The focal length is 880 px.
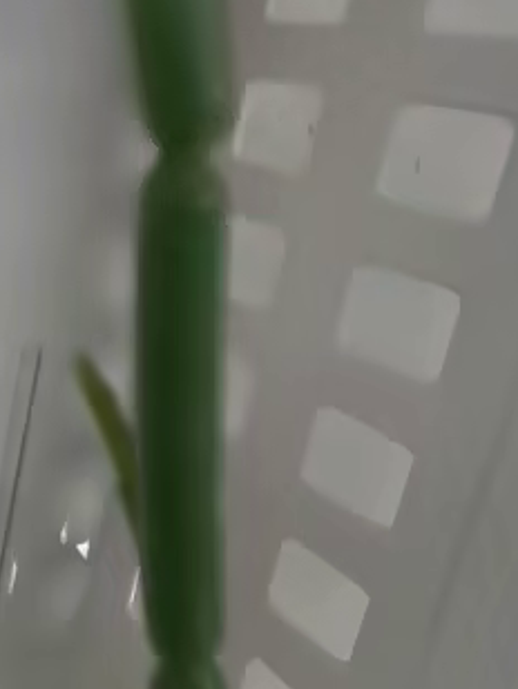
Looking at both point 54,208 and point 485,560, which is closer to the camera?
point 485,560

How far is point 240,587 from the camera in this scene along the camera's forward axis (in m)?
0.16

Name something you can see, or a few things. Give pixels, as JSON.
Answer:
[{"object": "green stem", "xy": [186, 429]}]

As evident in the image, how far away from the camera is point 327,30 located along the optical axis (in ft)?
0.50

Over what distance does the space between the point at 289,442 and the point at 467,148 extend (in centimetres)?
5.7

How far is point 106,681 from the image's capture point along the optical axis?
193mm

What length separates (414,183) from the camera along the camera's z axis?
0.449ft

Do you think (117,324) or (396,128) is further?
(117,324)

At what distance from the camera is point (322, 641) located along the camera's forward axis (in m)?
0.15

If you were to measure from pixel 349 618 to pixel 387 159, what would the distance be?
0.07 m

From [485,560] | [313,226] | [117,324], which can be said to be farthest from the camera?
[117,324]

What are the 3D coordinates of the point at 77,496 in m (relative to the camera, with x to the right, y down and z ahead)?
(-0.039, 0.033, 0.185)

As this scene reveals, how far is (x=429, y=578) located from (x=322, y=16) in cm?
9.4

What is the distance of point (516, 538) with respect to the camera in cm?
12.1

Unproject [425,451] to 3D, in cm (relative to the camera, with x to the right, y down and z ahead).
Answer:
(2.5, 1.6, 13.3)

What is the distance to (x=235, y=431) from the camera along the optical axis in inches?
6.33

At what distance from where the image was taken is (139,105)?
16.5 cm

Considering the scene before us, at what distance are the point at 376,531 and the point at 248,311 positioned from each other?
47 millimetres
